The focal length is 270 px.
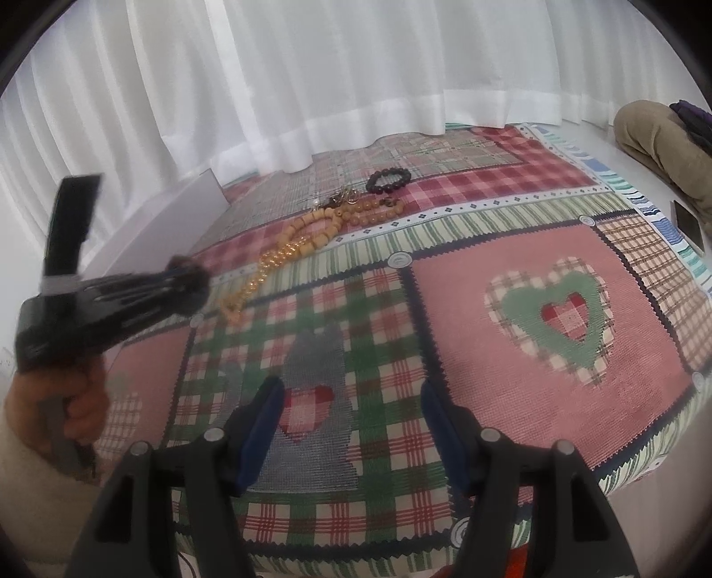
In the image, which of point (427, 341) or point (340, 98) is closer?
point (427, 341)

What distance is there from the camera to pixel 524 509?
100 millimetres

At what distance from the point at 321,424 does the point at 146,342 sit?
0.294 meters

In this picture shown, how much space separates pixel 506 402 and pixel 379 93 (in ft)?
1.964

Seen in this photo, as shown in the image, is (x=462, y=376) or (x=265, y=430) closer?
(x=265, y=430)

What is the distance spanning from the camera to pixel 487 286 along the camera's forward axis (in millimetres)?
211

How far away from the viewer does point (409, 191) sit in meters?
0.342

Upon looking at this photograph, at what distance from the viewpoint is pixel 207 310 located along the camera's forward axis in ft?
0.989

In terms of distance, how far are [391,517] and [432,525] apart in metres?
0.025

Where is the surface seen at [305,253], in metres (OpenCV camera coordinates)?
(-0.052, -0.061, 0.303)

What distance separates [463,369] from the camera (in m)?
0.175

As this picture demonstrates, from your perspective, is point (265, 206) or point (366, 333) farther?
point (265, 206)

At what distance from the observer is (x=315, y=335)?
9.14 inches

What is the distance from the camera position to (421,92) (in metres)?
0.411

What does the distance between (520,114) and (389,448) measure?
0.746 meters

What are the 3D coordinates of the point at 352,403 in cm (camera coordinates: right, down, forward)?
(0.1, 6.8, 18.4)

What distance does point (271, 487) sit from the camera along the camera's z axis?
153 millimetres

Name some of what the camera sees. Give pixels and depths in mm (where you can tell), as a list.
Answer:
- phone (689,225)
- patchwork quilt (511,230): 245 mm
